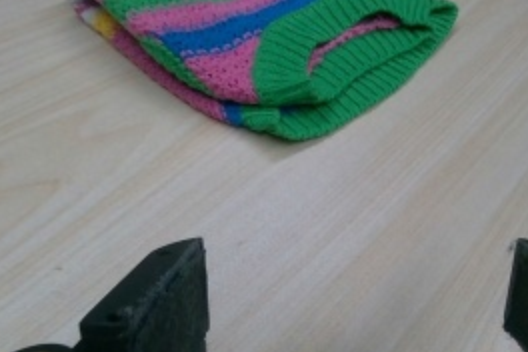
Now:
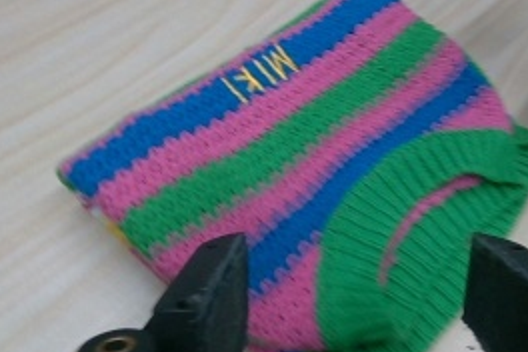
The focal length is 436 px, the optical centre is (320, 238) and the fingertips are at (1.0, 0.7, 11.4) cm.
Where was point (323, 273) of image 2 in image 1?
[260, 53]
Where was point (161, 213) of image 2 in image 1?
out of view
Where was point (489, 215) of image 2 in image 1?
[402, 48]
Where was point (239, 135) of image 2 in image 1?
out of view
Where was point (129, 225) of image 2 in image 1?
[110, 2]
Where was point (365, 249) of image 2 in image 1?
[296, 45]
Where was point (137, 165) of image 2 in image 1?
out of view
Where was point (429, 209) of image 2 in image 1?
[352, 36]
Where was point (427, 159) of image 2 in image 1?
[353, 0]
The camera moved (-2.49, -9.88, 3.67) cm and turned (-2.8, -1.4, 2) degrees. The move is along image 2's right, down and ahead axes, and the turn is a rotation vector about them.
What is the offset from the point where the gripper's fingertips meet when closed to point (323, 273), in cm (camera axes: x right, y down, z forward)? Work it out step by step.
Match in image 1: (260, 53)
Lens distortion: small
Corrected for the turn = (260, 53) rotated by (2.8, 1.4, -2) degrees = (263, 30)
Disparity in y = 30 − 273 = -243 px
Pixels from centre = 30 − 238 = -208 px
Depth = (focal length × move down − pixels from centre × move ahead) / disparity = (436 × (-9.88) − (-208) × 3.67) / (-243) = (-4307.68 − (-763.36)) / (-243) = -3544.32 / (-243) = 14.6 cm
Right of the camera = (x − centre x) × depth / focal length = (323 − 320) × 14.6 / 436 = 0.1 cm
Down from the camera = (y − centre y) × depth / focal length = (273 − 238) × 14.6 / 436 = 1.2 cm
From the fingertips = (right, down, depth) − fingertips = (0.1, 1.2, 14.6) − (1.0, 0.7, 11.4) = (-0.9, 0.5, 3.2) cm
Between the fingers? no
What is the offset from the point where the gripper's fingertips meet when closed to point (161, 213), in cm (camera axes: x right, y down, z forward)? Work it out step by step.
Match in image 1: out of view, so can't triangulate
Depth ≈ 14.0 cm
Right of the camera = (x − centre x) × depth / focal length = (161 − 320) × 14.0 / 436 = -5.1 cm
Down from the camera = (y − centre y) × depth / focal length = (213 − 238) × 14.0 / 436 = -0.8 cm
From the fingertips = (right, down, depth) − fingertips = (-5.1, -0.8, 14.0) − (1.0, 0.7, 11.4) = (-6.1, -1.5, 2.6) cm
Between the fingers? no
